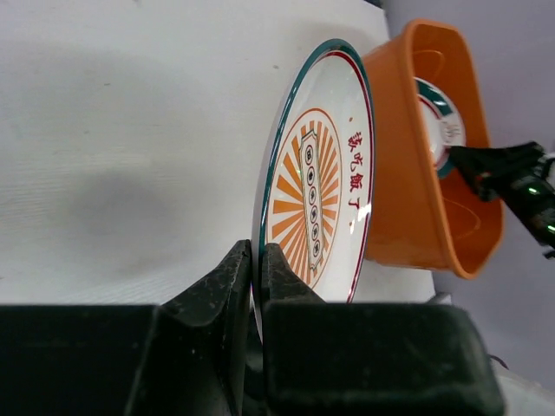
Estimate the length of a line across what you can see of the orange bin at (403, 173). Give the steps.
Physical span ~ 36.7 cm
Edge pixels: (431, 21), (434, 268)
Span in the image = sqrt((434 - 431)**2 + (268 - 21)**2) = 247 px
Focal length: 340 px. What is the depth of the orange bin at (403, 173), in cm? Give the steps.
Distance = focal length * physical span / span in the image = 340 * 36.7 / 247 = 50.5 cm
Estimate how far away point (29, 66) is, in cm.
29.7
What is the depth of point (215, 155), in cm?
41.8
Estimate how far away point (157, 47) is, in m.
0.38
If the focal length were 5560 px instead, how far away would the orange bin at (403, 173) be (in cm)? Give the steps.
Distance = focal length * physical span / span in the image = 5560 * 36.7 / 247 = 826.1 cm
